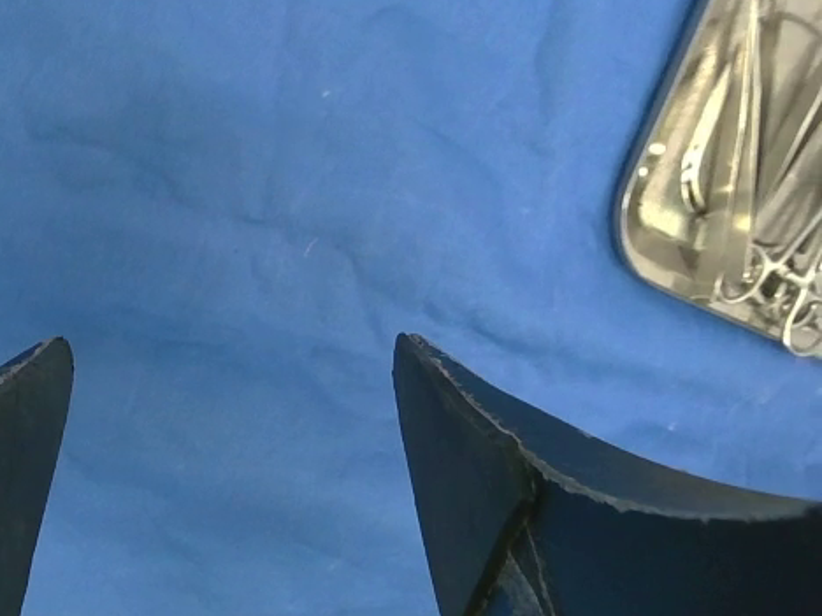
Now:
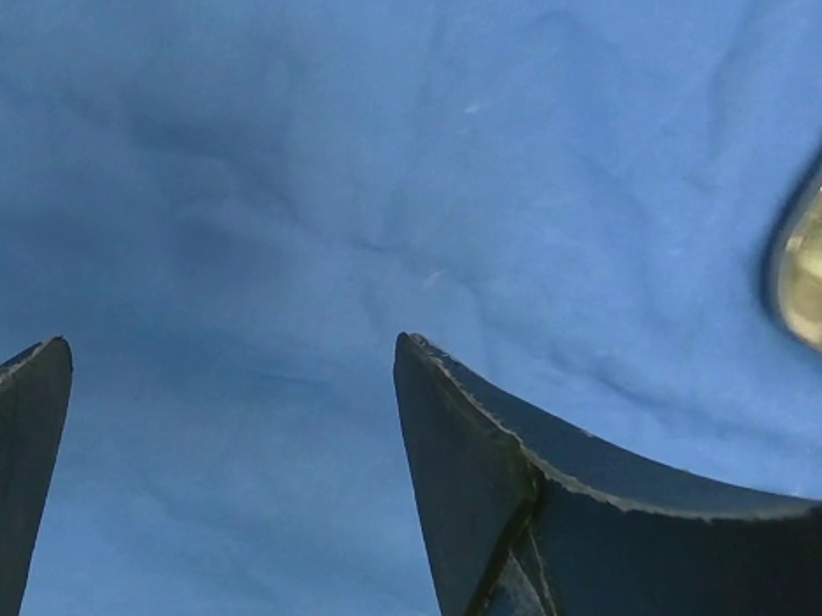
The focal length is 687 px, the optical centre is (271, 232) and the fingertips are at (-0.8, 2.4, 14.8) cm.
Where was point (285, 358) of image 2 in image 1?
[183, 325]
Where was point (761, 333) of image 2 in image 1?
[614, 278]
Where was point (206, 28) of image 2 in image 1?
[84, 36]
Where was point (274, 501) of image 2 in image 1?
[181, 455]
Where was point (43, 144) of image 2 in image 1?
out of view
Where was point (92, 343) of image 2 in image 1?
[2, 319]
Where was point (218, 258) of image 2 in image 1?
[113, 239]
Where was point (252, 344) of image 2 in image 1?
[151, 314]
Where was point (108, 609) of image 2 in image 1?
[38, 579]
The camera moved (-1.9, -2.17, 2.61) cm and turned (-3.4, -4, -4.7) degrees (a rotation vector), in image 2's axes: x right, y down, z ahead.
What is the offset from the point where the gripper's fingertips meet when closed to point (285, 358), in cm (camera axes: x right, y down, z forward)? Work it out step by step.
Match in image 1: (183, 325)
Lens distortion: small
Corrected for the turn = (183, 325) rotated by (3.4, 4, 4.7) degrees = (226, 278)
Shift in y = 278 - 358 = -80 px
Pixels from centre = 278 - 232 = 46 px
Depth = (focal length * move down - pixels from centre * move ahead) / shift = (687 * (-2.17) - 46 * 2.61) / (-80) = (-1490.79 - 120.06) / (-80) = -1610.85 / (-80) = 20.1 cm
Right of the camera = (x - centre x) * depth / focal length = (285 - 271) * 20.1 / 687 = 0.4 cm
Down from the camera = (y - centre y) * depth / focal length = (358 - 232) * 20.1 / 687 = 3.7 cm
From the fingertips = (right, down, depth) - fingertips = (0.4, 3.7, 20.1) - (-0.8, 2.4, 14.8) = (1.2, 1.3, 5.3) cm
Between the fingers? no
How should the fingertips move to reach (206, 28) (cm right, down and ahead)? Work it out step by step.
Match in image 1: (84, 36)
Lens distortion: small
Corrected for the turn = (84, 36) rotated by (3.4, 4, 4.7) degrees = (150, -18)
Shift in x = 150 - 206 = -56 px
Pixels from centre = 150 - 271 = -121 px
Depth = (focal length * move right - pixels from centre * move ahead) / shift = (687 * (-1.9) - (-121) * 2.61) / (-56) = (-1305.3 - (-315.81)) / (-56) = -989.49 / (-56) = 17.7 cm
Right of the camera = (x - centre x) * depth / focal length = (206 - 271) * 17.7 / 687 = -1.7 cm
Down from the camera = (y - centre y) * depth / focal length = (28 - 232) * 17.7 / 687 = -5.3 cm
From the fingertips = (right, down, depth) - fingertips = (-1.7, -5.3, 17.7) - (-0.8, 2.4, 14.8) = (-0.9, -7.7, 2.9) cm
Between the fingers? no
